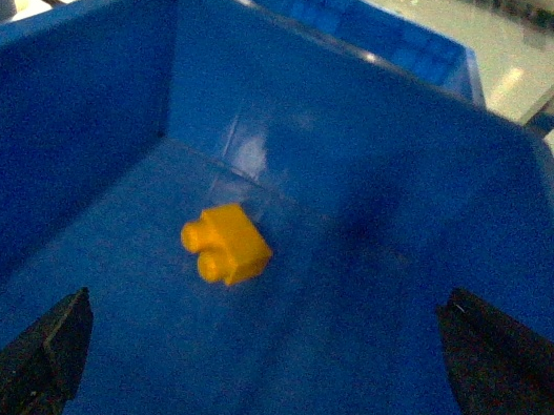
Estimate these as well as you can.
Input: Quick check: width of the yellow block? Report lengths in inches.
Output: 2.3 in.
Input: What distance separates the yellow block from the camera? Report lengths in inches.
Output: 13.7 in.
